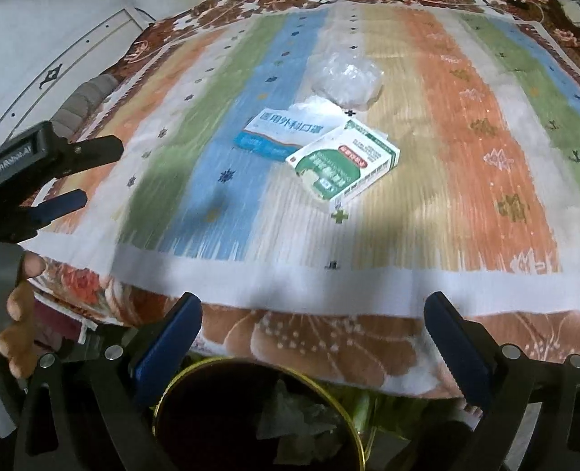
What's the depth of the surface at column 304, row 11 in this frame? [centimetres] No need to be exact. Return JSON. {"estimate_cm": 64}
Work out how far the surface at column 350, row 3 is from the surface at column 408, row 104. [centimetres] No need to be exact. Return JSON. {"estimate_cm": 60}
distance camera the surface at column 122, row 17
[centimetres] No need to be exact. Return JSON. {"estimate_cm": 89}
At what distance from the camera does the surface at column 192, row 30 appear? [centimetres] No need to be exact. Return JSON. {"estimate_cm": 82}
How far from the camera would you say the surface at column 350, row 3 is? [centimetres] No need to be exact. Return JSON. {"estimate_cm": 61}
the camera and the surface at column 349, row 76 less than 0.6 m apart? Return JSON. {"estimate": true}
